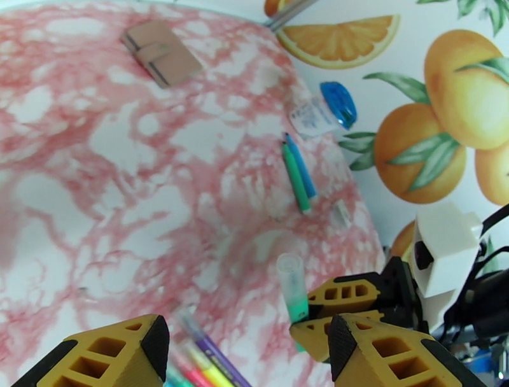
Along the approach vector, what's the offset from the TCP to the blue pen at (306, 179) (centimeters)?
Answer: 34.7 centimeters
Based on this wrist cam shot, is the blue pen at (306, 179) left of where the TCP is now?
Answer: No
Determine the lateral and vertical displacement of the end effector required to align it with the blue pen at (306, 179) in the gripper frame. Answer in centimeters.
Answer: Right 9.4 centimeters / down 9.2 centimeters
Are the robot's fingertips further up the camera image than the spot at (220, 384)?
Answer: Yes
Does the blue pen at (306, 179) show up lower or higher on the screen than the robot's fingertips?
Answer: Higher
